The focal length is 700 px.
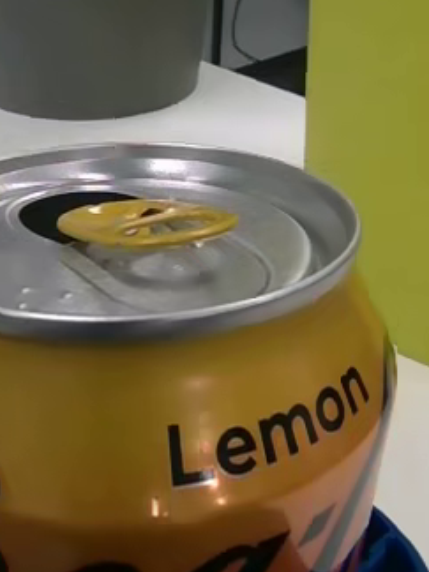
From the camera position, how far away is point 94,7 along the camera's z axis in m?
0.40

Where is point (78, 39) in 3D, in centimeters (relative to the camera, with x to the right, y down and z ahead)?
(-8.3, -15.0, 41.5)

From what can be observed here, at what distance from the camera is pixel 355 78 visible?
235 mm

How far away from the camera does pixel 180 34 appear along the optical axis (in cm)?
44.8

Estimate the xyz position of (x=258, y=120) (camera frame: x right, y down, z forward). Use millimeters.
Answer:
(28, -108, 457)

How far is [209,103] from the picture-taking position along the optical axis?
0.48 meters

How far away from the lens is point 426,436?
0.780 ft

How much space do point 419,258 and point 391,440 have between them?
2.45 inches

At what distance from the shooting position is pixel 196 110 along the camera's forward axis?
470mm

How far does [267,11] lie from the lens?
8.009 feet

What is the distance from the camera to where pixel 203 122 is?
1.485ft

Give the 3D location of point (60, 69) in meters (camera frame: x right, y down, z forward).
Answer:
(-0.096, -0.136, 0.426)

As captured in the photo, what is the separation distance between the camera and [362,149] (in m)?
0.24
